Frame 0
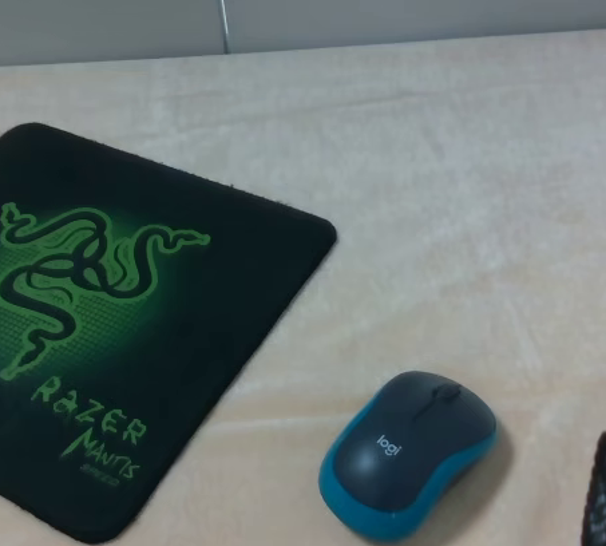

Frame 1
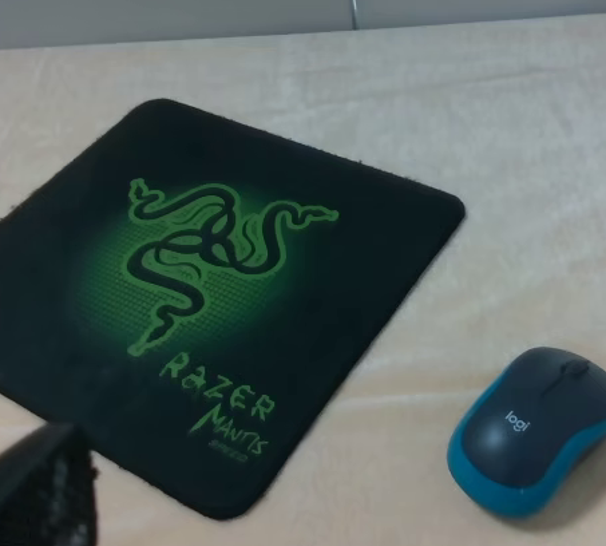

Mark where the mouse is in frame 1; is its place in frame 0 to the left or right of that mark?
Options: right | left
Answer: left
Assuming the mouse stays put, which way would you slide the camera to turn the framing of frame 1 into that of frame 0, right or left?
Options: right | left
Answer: right
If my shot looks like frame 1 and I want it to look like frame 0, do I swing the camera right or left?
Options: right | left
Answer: right
